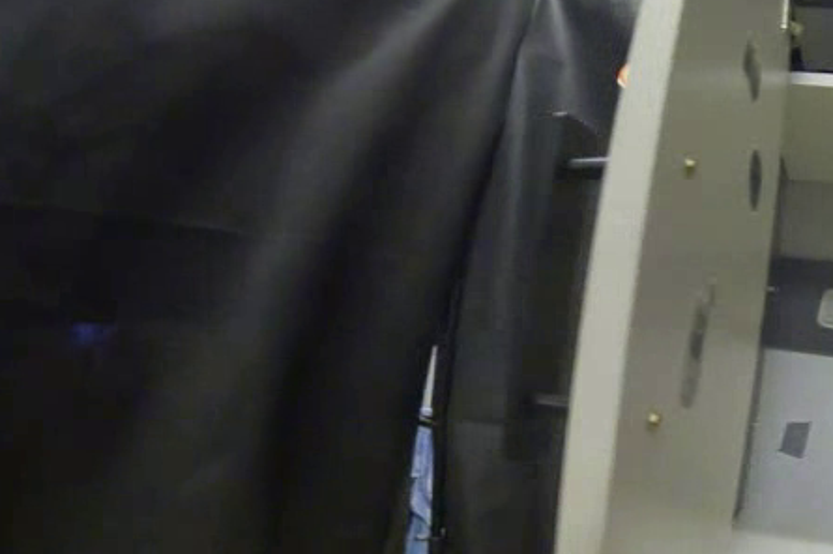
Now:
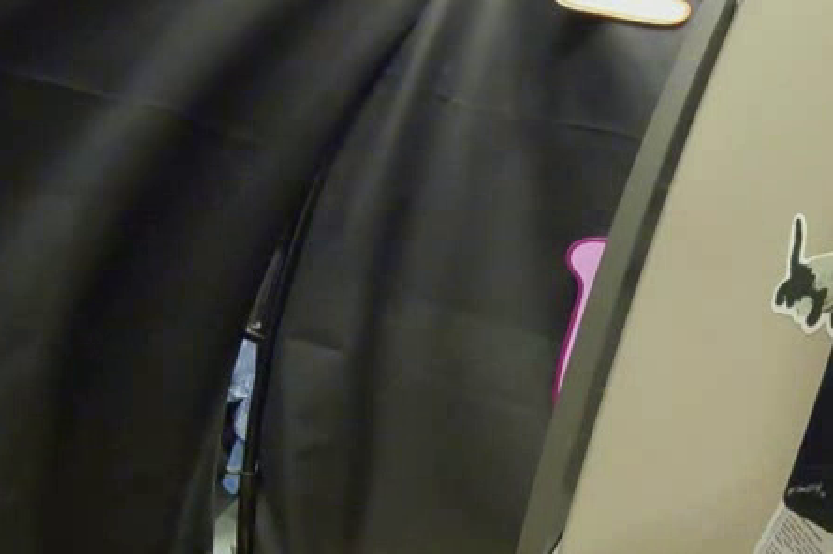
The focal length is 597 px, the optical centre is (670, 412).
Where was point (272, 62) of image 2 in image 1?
[386, 188]
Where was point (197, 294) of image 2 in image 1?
[370, 391]
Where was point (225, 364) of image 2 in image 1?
[406, 447]
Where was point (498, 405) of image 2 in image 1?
hidden
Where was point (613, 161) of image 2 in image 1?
hidden
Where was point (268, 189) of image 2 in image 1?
[414, 297]
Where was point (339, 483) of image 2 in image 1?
[520, 538]
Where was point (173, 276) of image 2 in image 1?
[345, 378]
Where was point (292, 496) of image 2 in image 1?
out of view
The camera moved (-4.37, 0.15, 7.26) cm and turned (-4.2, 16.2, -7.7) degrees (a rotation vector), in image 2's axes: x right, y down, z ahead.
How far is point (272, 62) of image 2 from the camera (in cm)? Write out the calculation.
Same point in image 1: (386, 188)
Lens distortion: too large to triangulate
Estimated depth ≈ 37.4 cm
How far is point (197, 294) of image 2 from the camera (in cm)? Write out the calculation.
Same point in image 1: (370, 391)
Lens distortion: too large to triangulate
Estimated depth ≈ 41.6 cm
